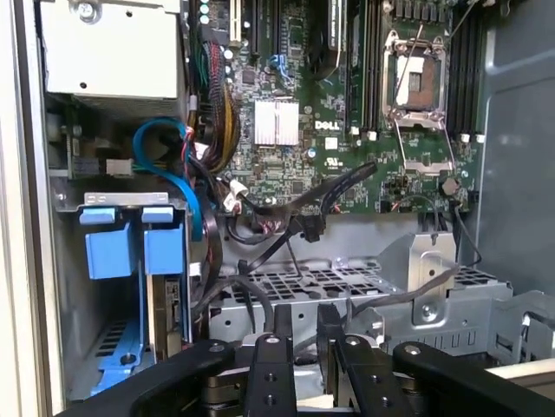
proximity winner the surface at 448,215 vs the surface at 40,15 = the surface at 40,15
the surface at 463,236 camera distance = 41 cm
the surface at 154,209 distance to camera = 19 cm
